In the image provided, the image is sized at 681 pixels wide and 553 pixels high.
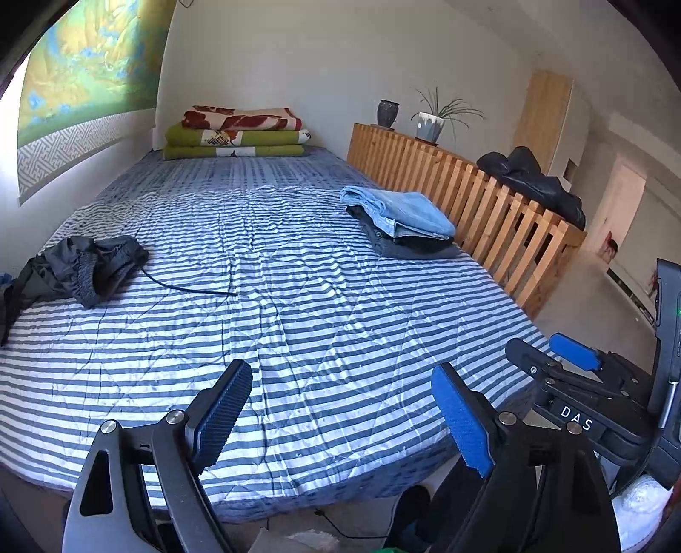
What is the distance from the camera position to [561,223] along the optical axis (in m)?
0.59

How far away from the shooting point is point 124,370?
29.1cm

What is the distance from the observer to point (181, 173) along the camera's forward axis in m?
1.00

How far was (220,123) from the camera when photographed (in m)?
1.23

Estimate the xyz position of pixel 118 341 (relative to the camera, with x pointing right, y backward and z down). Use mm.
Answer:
(-384, -324, 89)

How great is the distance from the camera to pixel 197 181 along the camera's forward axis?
936 millimetres

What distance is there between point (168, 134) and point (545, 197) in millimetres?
1912

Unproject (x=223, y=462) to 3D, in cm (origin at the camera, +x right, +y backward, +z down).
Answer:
(-15.0, -25.6, 22.0)

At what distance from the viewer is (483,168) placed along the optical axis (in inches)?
32.44

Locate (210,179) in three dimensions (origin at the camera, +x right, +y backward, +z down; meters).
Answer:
(-0.565, -0.963, -0.479)

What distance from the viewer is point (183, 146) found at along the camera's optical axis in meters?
1.20

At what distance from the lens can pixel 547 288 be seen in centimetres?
75.3

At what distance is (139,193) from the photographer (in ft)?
2.59
